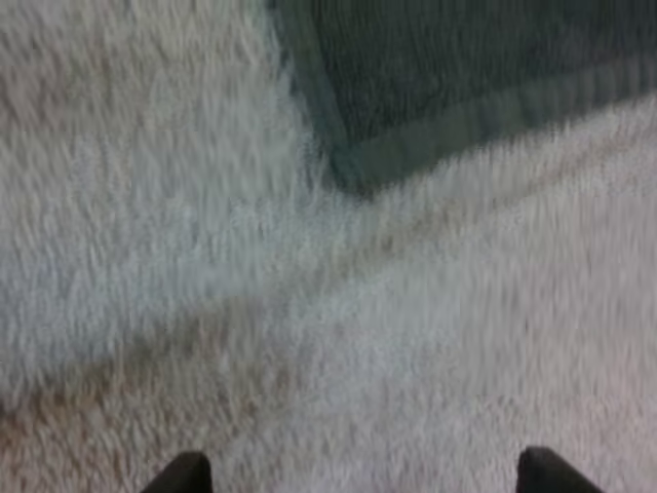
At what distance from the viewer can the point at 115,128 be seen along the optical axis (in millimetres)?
144

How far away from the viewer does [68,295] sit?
143 millimetres

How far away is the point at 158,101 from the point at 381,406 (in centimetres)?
10.5

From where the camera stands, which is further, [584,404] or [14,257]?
[584,404]

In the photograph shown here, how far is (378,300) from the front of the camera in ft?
0.596

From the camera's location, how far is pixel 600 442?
232 millimetres

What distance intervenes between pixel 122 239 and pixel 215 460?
0.063 metres

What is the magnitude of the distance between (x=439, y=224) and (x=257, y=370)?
0.068 m

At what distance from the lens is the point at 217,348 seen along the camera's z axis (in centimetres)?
16.1

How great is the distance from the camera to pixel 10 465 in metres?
0.143

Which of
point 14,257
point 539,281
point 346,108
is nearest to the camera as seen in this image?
point 14,257

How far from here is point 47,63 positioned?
0.136 metres

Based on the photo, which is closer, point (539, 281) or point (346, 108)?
point (346, 108)

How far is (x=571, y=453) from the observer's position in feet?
0.741

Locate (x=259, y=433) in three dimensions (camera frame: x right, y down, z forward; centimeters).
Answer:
(-2.2, 4.8, 17.0)

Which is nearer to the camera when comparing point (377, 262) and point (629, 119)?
point (377, 262)

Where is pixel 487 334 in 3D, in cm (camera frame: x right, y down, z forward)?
(4.7, 2.5, 20.1)

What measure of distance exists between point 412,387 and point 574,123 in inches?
3.95

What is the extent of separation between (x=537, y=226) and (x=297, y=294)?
0.086m

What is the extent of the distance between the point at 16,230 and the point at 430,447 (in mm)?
132

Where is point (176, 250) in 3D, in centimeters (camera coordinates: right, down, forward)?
(-4.1, -0.2, 15.4)

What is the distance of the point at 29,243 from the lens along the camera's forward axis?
0.457 feet

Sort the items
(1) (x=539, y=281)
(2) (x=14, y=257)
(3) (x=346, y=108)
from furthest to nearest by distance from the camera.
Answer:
(1) (x=539, y=281)
(3) (x=346, y=108)
(2) (x=14, y=257)
